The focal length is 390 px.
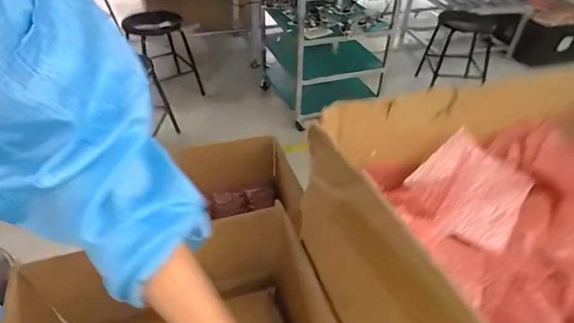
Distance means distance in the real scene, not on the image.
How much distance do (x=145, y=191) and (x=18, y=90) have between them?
121 mm

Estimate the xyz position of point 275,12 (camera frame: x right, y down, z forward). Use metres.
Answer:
(-0.060, -0.786, 2.067)

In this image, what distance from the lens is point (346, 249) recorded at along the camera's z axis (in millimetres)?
447

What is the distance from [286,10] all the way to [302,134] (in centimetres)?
66.0

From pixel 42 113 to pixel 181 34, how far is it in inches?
91.86

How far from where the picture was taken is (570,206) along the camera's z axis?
0.564m

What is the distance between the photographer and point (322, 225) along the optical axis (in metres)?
0.491

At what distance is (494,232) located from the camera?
1.709ft

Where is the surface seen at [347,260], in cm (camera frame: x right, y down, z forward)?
(7.0, 11.3, 44.9)

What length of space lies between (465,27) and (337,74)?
69.7 cm

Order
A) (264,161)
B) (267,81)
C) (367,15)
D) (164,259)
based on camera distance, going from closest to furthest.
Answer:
(164,259) < (264,161) < (367,15) < (267,81)

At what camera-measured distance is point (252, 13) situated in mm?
2675

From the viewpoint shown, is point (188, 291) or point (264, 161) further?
point (264, 161)

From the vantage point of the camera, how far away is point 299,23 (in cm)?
180.8

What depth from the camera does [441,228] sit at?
20.43 inches

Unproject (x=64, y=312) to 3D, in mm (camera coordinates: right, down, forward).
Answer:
(-385, 261, 677)

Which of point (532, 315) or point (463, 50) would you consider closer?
point (532, 315)

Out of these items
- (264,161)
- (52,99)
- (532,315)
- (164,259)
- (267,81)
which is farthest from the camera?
(267,81)

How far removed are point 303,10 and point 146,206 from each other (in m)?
1.621

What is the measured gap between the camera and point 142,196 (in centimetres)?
32.7

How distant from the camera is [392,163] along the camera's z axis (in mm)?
525

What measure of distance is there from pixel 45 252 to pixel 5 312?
0.293ft

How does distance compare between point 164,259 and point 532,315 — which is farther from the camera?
point 532,315
